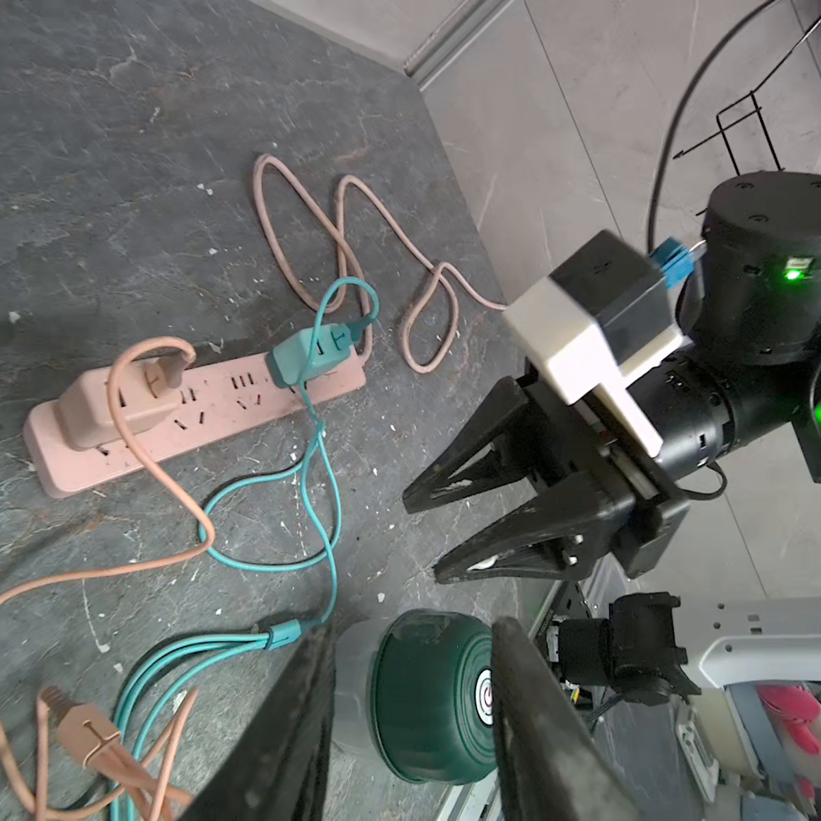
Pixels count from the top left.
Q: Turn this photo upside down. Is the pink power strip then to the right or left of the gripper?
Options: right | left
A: right
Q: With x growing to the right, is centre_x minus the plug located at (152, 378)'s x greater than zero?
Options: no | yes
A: yes
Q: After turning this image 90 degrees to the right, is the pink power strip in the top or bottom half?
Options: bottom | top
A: top
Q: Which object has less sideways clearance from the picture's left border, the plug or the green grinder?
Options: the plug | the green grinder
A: the plug
